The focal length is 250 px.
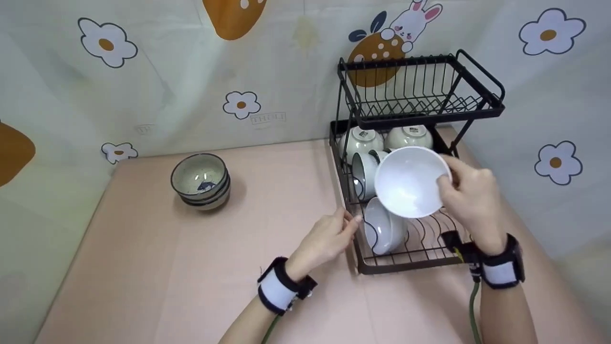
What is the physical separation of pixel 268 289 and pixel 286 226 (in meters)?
0.211

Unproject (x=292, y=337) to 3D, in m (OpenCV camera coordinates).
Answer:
(-0.031, 0.294, 0.439)

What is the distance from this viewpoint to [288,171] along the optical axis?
0.675 m

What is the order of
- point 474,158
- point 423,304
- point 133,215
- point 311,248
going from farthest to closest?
1. point 474,158
2. point 133,215
3. point 423,304
4. point 311,248

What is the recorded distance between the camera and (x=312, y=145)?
0.734 meters

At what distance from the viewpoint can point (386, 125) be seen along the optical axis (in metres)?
0.419

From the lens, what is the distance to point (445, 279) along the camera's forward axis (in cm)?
49.3

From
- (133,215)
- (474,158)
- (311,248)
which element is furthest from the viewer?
(474,158)

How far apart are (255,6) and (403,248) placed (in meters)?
0.523

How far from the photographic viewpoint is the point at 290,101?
62.0 cm

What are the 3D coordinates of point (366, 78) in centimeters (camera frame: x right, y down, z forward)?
(12.3, -19.8, 53.7)

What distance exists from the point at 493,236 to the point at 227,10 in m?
0.518

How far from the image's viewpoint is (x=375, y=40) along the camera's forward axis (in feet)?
1.722

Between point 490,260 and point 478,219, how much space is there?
0.178 ft

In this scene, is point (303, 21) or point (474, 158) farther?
point (474, 158)

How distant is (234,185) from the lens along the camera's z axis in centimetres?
65.0

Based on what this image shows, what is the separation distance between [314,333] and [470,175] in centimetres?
36.3

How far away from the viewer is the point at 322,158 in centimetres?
70.3

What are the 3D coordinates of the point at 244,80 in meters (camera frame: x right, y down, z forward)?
(-0.142, -0.195, 0.545)

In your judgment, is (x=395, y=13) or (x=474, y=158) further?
(x=474, y=158)

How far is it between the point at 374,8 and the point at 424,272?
0.521m

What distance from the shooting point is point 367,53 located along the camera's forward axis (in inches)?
21.44

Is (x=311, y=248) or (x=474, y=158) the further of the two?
(x=474, y=158)
